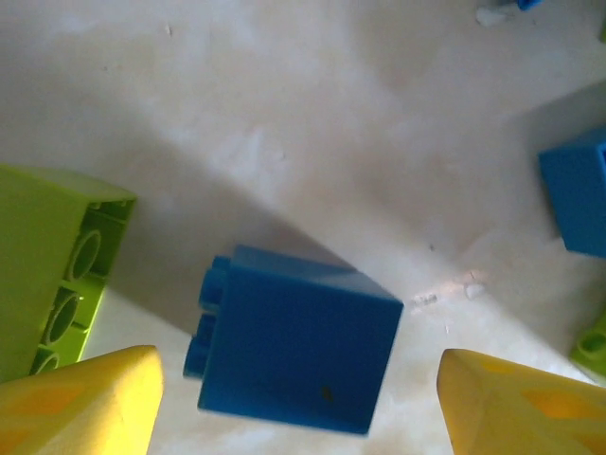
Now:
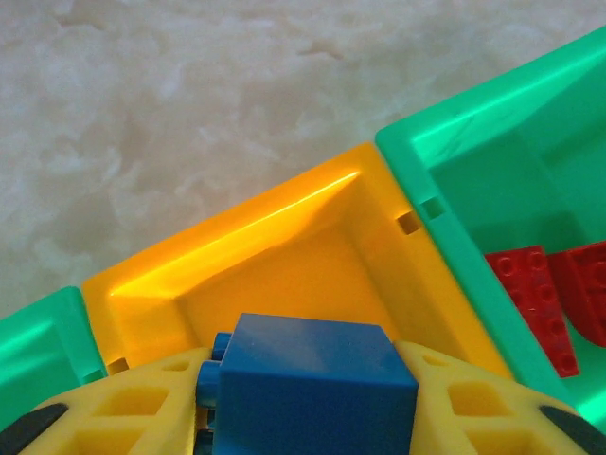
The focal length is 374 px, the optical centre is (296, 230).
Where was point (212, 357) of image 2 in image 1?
on the gripper
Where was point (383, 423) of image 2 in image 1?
on the gripper
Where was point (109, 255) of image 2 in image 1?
out of view
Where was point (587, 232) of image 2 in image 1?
out of view
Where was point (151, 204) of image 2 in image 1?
out of view
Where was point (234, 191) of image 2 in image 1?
out of view
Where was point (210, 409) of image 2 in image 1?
on the gripper
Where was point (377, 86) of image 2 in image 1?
out of view
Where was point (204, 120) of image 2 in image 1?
out of view
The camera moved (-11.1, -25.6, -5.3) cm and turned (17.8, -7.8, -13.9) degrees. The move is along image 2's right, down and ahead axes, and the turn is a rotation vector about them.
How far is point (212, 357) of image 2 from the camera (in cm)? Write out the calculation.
In image 1: it moves with the camera, so can't triangulate
Estimated depth ≈ 8.4 cm
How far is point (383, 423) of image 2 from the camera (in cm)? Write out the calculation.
In image 1: it moves with the camera, so can't triangulate
Estimated depth ≈ 6.2 cm
